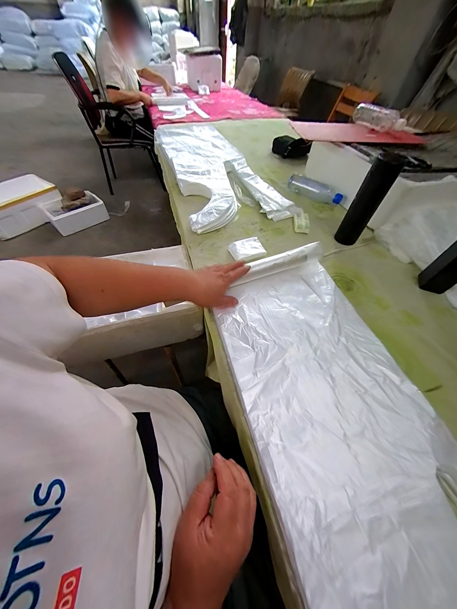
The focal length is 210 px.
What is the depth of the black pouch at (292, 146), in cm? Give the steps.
Edges: (272, 145), (310, 151)
True size: about 19.1 cm
Apparent size = sqrt((310 - 272)^2 + (151 - 145)^2) = 38 px
Distance from the camera = focal length * true size / apparent size = 210 * 19.1 / 38 = 105.6 cm
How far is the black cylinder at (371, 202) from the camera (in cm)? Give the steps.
Edges: (396, 153), (338, 243)
True size: about 28.0 cm
Apparent size = sqrt((396 - 338)^2 + (243 - 153)^2) = 107 px
Distance from the camera = focal length * true size / apparent size = 210 * 28.0 / 107 = 55.0 cm
